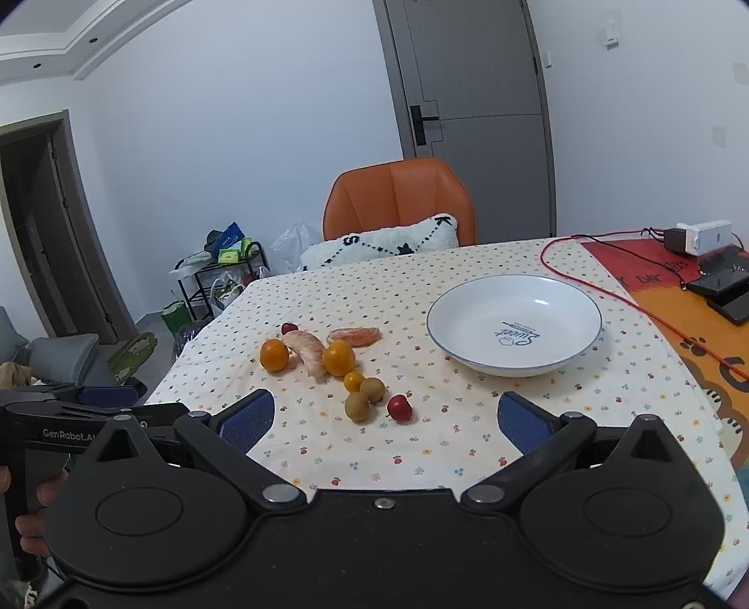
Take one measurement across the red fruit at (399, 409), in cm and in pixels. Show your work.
Physical span ≈ 2.9 cm
Opposite edges: (392, 396), (406, 422)
Span in pixels = √((406 − 392)² + (422 − 396)²) = 30 px
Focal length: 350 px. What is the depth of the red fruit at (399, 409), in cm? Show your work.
Depth = focal length × physical span / span in pixels = 350 × 2.9 / 30 = 33.8 cm
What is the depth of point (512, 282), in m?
0.470
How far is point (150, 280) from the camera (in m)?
2.416
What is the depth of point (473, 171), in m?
1.911
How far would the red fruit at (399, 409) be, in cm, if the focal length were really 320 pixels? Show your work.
Depth = focal length × physical span / span in pixels = 320 × 2.9 / 30 = 30.9 cm
